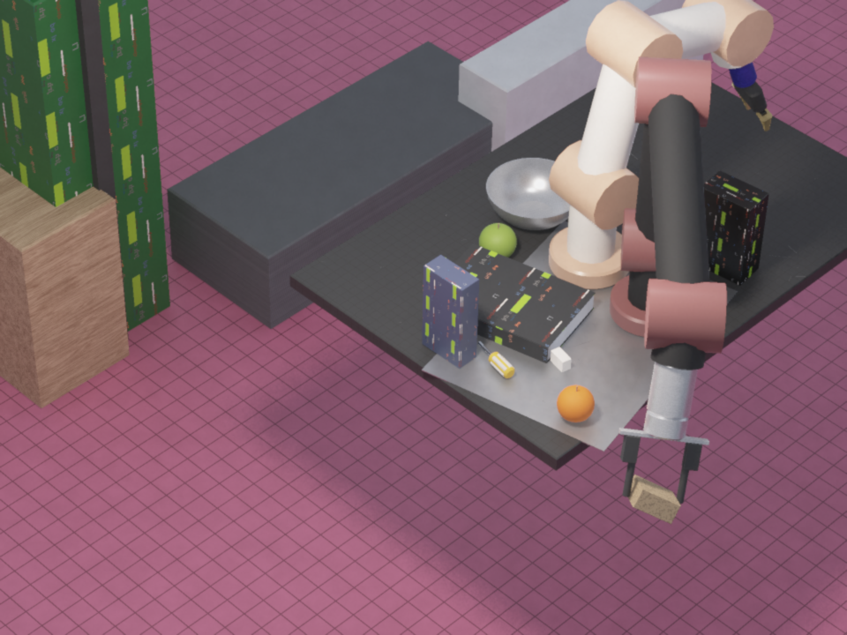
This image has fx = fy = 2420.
Prompt: If I drew a straight line from point (379, 133) to the box @ (734, 226), how long would it be (centimetres)?
Response: 147

Prompt: Checking: how far is point (143, 272) from point (624, 311) (centimetres)?
Response: 143

Prompt: how far away is the box @ (734, 226) from the camera in this shot
(Unit: centimetres)
Response: 406

Prompt: The book @ (524, 303) is how far from the camera (centimetres)?
Response: 403

Prompt: Find the depth of point (641, 87). (Unit: centimetres)
Response: 369

Prompt: nearer the camera? point (143, 272) or point (437, 339)
Response: point (437, 339)

Prompt: What's the as-the-crow-flies distance from point (437, 339) to the book @ (524, 303) (centimetres)?
Response: 17

